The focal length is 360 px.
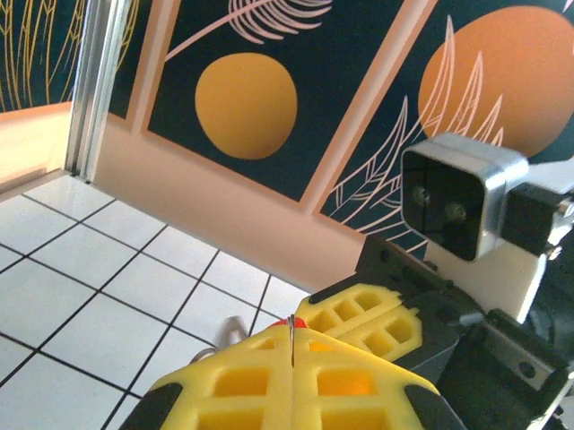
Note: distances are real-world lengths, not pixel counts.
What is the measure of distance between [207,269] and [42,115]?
35.4 cm

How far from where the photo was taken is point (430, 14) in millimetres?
505

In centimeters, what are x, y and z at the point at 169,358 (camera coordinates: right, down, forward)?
(-13.5, 16.6, 41.2)

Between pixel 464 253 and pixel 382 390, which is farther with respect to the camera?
pixel 464 253

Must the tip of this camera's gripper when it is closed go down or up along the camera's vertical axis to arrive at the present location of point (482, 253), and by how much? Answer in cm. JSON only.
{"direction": "up", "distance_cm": 2.0}

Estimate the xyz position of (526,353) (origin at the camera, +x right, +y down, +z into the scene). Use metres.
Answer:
(0.093, 0.053, 0.136)

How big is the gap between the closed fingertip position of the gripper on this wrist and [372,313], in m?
0.06

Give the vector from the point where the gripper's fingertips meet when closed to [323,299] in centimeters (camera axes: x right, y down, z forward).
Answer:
(1.5, 0.2, 6.1)

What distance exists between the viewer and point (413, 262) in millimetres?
175

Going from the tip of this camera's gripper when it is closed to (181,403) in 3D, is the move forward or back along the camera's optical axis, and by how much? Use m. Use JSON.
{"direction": "back", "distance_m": 0.035}

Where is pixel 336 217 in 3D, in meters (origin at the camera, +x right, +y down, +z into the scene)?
(0.096, 0.000, 0.662)

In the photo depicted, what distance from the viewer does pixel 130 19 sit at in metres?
0.57

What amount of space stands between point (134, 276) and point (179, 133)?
0.28 metres

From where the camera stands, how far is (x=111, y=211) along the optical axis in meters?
0.58

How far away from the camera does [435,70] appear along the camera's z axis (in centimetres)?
53.4

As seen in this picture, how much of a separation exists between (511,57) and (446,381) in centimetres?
53.4

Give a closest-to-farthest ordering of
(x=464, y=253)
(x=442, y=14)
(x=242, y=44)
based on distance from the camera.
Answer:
(x=464, y=253), (x=442, y=14), (x=242, y=44)

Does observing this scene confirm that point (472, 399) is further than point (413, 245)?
No

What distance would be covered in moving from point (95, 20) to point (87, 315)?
0.45 meters

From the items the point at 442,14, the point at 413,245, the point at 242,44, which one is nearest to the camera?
the point at 442,14

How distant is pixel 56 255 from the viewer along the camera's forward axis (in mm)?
463

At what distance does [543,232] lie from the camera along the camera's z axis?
0.12 m

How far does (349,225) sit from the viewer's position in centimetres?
66.4

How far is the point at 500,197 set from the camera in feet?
0.41

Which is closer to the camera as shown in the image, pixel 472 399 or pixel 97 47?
pixel 472 399

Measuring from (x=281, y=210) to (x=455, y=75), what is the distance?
36.1 centimetres

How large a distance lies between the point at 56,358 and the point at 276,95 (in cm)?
46.9
